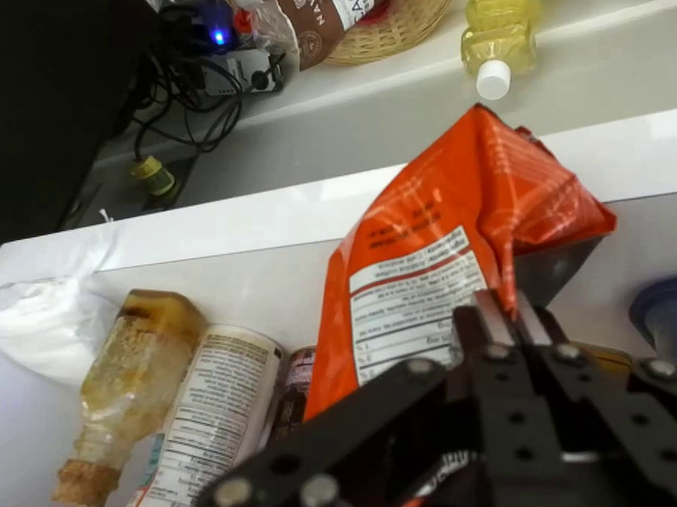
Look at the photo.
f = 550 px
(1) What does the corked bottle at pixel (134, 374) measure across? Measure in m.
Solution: Around 0.049 meters across.
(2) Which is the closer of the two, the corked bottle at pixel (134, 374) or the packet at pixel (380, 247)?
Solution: The packet is closest.
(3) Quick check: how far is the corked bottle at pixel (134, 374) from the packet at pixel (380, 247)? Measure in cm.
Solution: approx 20.0 centimeters
